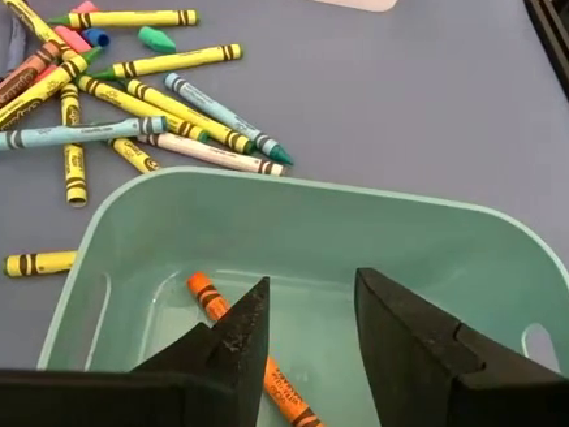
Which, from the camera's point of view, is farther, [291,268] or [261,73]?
[261,73]

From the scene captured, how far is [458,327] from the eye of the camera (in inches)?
2.84

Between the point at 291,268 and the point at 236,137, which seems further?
the point at 236,137

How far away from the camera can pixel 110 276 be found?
0.447ft

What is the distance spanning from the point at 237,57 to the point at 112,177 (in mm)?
114

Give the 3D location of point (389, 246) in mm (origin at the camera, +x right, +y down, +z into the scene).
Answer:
(41, 13, 168)

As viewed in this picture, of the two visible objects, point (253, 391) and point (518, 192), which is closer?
point (253, 391)

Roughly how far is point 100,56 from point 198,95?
0.071 m

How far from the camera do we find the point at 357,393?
0.166 metres

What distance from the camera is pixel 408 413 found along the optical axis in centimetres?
7.2

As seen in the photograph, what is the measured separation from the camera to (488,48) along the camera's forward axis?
1.039 feet

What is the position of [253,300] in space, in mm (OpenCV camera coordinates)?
(-6, 17, 85)

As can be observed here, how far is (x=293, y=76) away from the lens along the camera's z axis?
26.5 centimetres

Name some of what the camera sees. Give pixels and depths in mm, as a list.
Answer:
- orange crayon [285,395]: 153 mm
- teal bin [494,255]: 159 mm

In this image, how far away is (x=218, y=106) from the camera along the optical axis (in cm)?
23.1

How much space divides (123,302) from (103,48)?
0.569 feet

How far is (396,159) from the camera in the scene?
0.794 ft

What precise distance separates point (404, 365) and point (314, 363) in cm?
10.3
